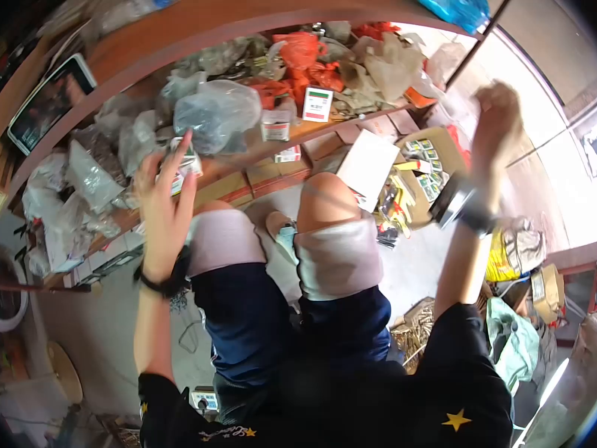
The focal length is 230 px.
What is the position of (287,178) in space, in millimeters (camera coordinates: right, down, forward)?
(-40, -171, 854)

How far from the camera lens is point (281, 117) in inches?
21.16

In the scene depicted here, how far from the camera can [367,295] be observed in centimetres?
38.3

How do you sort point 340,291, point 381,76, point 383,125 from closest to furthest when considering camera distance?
point 340,291
point 381,76
point 383,125

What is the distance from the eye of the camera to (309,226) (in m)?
0.391

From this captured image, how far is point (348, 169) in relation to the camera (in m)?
0.678

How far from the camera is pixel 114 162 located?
1.643 ft

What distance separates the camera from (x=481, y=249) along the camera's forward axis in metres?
0.238

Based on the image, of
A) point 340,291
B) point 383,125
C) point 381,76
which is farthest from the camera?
point 383,125

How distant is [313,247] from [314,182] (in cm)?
10.9

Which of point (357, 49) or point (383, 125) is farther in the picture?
point (383, 125)

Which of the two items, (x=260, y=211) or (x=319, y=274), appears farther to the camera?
(x=260, y=211)

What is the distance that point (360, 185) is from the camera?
2.233 feet

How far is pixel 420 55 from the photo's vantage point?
0.523 metres

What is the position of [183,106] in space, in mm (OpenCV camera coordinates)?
(-282, -293, 464)

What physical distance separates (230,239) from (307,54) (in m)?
0.573

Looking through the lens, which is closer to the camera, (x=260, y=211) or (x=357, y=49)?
(x=357, y=49)

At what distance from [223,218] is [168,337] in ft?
0.670

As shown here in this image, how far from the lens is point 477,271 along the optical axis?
247mm

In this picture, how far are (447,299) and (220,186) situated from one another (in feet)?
2.435

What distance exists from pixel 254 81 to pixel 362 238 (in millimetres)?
528

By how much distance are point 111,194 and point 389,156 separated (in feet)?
2.764

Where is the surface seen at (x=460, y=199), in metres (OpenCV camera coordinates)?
(0.194, -0.030, 0.224)
